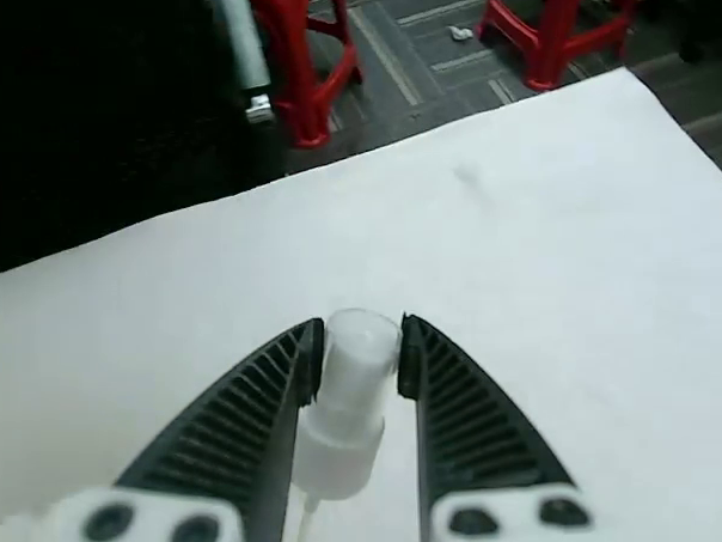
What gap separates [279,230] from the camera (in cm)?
45.6

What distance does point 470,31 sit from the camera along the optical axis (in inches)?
62.32

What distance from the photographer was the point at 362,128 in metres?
1.40

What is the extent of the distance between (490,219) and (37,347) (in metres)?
0.37

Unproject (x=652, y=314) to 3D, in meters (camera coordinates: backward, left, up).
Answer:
(-0.396, -0.216, -0.032)

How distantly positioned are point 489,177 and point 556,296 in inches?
4.95

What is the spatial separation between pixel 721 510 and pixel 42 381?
18.41 inches

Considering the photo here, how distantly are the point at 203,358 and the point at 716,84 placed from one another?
1.62 metres

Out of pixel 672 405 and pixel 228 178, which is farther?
pixel 228 178

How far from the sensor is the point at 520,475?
0.286ft

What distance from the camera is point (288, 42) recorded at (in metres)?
1.11

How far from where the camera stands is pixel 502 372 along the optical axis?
378mm

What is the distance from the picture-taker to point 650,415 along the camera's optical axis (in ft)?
1.17

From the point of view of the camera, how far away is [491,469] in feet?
0.29

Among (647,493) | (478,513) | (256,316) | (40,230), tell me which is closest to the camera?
(478,513)

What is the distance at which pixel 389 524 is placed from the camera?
1.084ft

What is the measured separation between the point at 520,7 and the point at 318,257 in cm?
145.4

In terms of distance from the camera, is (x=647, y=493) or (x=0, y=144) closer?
(x=647, y=493)

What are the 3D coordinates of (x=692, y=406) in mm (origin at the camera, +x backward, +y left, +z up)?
(-358, -224, -91)

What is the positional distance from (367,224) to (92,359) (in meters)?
0.23

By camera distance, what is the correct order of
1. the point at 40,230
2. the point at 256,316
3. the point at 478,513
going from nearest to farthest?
the point at 478,513
the point at 256,316
the point at 40,230

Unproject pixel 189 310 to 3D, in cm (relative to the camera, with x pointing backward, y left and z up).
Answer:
(-42.4, 13.3, -3.1)

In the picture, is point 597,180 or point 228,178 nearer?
point 597,180
